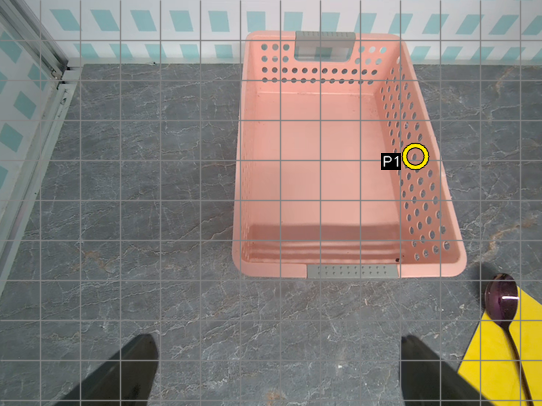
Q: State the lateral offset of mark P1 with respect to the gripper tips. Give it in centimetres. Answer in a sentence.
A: The TCP must translate sideways to align with mark P1, by 17.0cm right.
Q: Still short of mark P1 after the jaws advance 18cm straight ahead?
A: Yes.
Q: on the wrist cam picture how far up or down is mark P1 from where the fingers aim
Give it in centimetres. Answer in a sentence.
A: The up/down offset of mark P1 from the tool axis, in the gripper's frame, is 0.7cm up.
